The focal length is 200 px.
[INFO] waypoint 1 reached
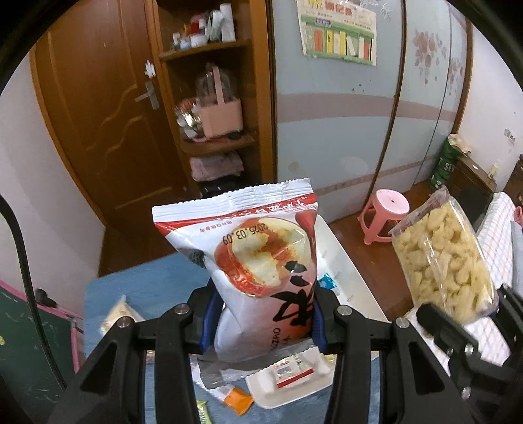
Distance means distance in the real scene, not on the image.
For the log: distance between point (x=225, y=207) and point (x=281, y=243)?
It's about 3.2 centimeters.
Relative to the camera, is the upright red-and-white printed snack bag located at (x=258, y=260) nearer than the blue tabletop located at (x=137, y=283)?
Yep.
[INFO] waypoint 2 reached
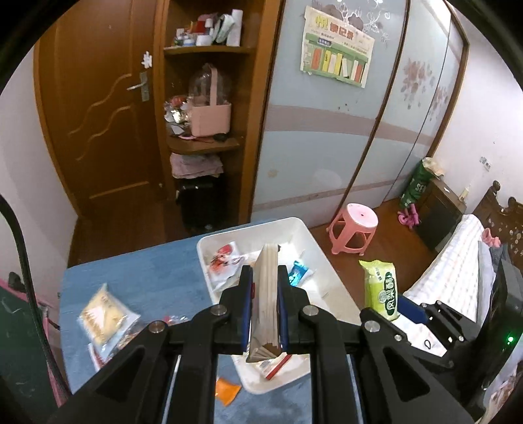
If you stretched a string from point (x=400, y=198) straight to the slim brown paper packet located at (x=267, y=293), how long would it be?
I get 261.6 centimeters.
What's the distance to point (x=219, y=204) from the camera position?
Somewhere near 123.8 centimeters.
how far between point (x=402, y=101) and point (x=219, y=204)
Around 139.0 centimeters.
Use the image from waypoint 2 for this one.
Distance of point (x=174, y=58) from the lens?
Around 77.9 centimeters.
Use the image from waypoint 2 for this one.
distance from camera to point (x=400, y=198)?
Its depth is about 203.5 centimeters.
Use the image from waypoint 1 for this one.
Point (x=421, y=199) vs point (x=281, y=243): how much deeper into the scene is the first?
Depth difference is 140.6 centimeters.
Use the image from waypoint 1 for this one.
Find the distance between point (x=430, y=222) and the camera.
The depth is 10.3 centimeters.
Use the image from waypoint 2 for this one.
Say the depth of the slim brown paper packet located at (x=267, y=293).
Roughly 9.5 centimeters.
